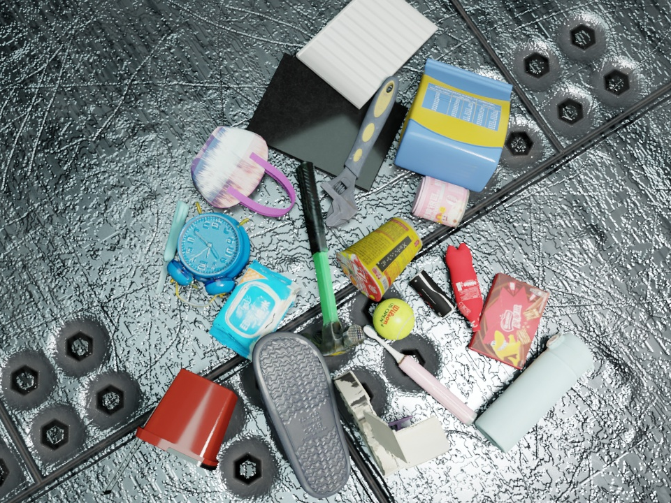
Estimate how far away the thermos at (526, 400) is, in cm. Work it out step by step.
Edge pixels: (487, 438), (584, 342)
True size parallel to the image plane: about 21.2 cm
Size in pixels = sqrt((584 - 487)^2 + (438 - 342)^2) = 136 px
Focal length: about 640 px
Distance = focal length * true size / size in pixels = 640 * 21.2 / 136 = 99.8 cm
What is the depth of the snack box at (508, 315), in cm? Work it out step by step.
Edge pixels: (524, 282), (494, 359)
True size parallel to the image plane: about 13.3 cm
Size in pixels = sqrt((524 - 494)^2 + (359 - 282)^2) = 83 px
Distance = focal length * true size / size in pixels = 640 * 13.3 / 83 = 102.6 cm
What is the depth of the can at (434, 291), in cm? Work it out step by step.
Edge pixels: (415, 275), (450, 313)
True size parallel to the image plane: about 8.2 cm
Size in pixels = sqrt((450 - 415)^2 + (313 - 275)^2) = 52 px
Distance = focal length * true size / size in pixels = 640 * 8.2 / 52 = 100.9 cm
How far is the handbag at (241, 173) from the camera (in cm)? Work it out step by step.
Edge pixels: (192, 180), (289, 180)
True size parallel to the image plane: about 15.8 cm
Size in pixels = 289 - 192 = 97 px
Distance = focal length * true size / size in pixels = 640 * 15.8 / 97 = 104.2 cm
